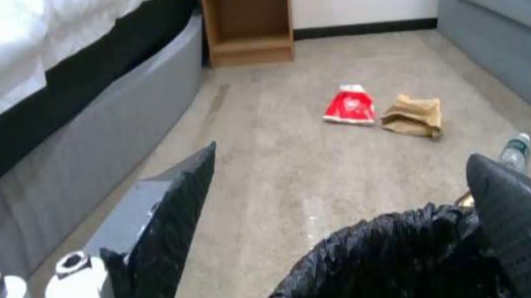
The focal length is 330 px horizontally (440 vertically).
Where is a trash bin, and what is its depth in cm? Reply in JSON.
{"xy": [401, 294], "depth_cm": 27.9}
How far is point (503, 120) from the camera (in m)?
1.02
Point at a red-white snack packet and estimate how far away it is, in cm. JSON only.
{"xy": [352, 105], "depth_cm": 105.5}
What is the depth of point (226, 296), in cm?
58.1
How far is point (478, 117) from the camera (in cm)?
104.6
